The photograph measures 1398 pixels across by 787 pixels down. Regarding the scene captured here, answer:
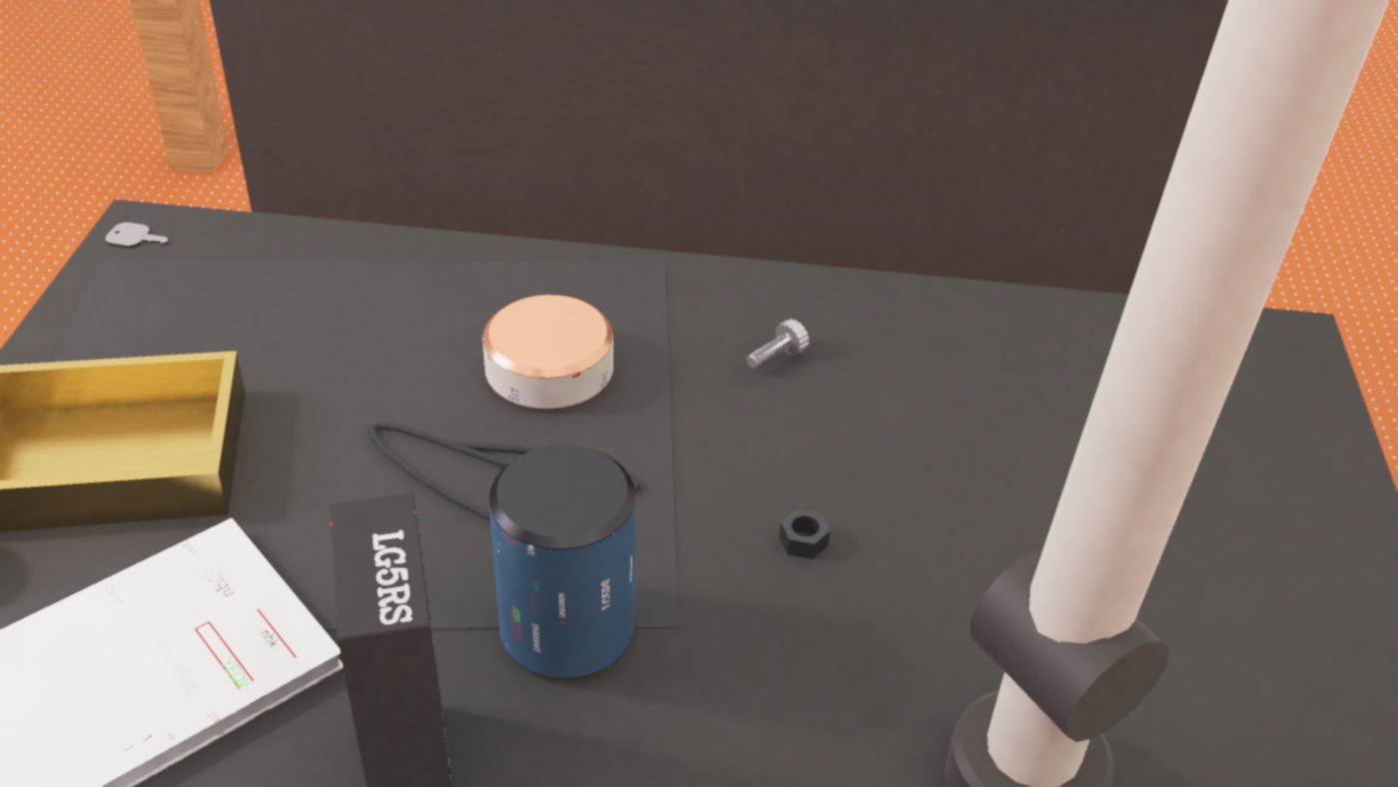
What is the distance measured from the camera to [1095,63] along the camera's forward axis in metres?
1.216

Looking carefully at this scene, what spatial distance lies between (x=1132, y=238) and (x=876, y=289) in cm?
38.4

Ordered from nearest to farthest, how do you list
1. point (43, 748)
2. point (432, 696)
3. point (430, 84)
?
point (432, 696), point (43, 748), point (430, 84)

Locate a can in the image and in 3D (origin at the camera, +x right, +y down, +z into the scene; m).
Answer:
(548, 352), at (-0.097, -0.027, 0.932)

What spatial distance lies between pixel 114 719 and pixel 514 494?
0.766 ft

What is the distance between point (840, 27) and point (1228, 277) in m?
0.765

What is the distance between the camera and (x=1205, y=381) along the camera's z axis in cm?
53.7

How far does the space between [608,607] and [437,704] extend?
0.443 feet

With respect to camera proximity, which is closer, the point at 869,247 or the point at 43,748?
the point at 43,748

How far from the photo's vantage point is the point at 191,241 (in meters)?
1.071

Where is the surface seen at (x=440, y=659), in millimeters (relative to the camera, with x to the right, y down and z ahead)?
(-140, 145, 786)

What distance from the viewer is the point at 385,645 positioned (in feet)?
1.977

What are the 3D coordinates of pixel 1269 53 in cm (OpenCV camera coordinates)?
(18.1, -10.8, 45.9)

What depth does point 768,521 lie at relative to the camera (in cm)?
87.4

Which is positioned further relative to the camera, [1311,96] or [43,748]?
[43,748]

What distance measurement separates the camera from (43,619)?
780 mm

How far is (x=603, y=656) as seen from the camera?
772 mm

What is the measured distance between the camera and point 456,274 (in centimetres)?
105.0
